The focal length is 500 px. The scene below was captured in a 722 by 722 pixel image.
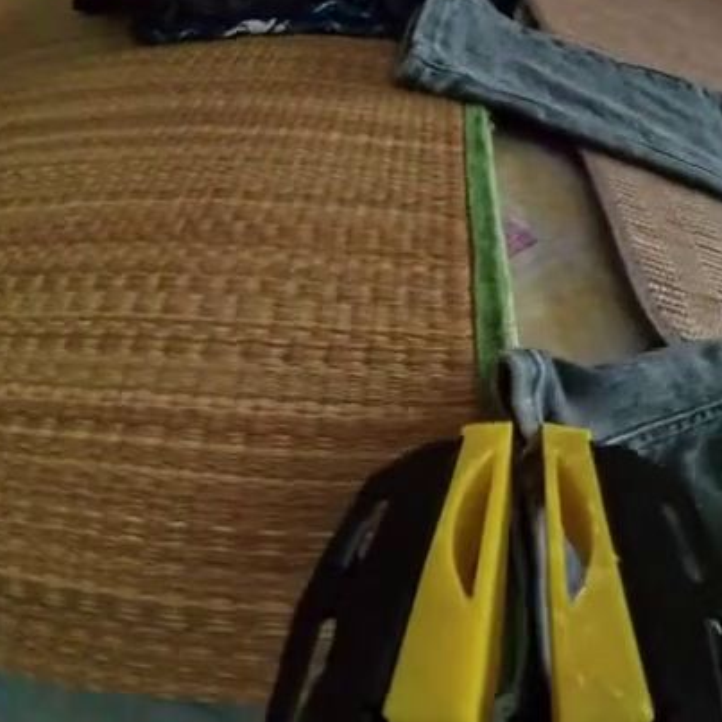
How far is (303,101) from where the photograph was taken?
0.350 meters

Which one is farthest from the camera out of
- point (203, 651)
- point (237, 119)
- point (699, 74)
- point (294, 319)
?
point (699, 74)

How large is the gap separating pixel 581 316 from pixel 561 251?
0.055 m

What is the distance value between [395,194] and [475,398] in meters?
0.139

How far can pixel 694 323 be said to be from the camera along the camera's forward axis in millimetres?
262

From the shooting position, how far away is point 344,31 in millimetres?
413

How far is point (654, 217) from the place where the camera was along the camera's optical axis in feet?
1.049

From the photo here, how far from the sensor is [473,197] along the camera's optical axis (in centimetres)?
29.6

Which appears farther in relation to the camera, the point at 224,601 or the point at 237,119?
the point at 237,119

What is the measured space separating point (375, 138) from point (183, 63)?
0.197m

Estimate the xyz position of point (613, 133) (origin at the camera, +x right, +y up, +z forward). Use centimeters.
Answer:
(19.7, 19.9, 36.8)

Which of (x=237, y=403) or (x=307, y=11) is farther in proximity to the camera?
(x=307, y=11)

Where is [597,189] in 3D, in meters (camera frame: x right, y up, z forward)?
(0.163, 0.130, 0.331)

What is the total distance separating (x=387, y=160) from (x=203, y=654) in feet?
0.926

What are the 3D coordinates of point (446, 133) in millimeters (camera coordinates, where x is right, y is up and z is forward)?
(51, 159, 337)

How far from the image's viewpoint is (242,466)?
207 millimetres

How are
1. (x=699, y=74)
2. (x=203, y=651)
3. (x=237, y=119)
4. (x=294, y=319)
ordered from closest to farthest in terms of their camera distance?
(x=203, y=651)
(x=294, y=319)
(x=237, y=119)
(x=699, y=74)

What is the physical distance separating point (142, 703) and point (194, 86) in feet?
1.261

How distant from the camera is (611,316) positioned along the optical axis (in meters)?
0.283

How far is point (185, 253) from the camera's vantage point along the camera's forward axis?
26.8 cm

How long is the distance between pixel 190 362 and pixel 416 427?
0.106 metres

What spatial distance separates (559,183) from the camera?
0.352 m

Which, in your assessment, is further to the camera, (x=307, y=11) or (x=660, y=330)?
(x=307, y=11)
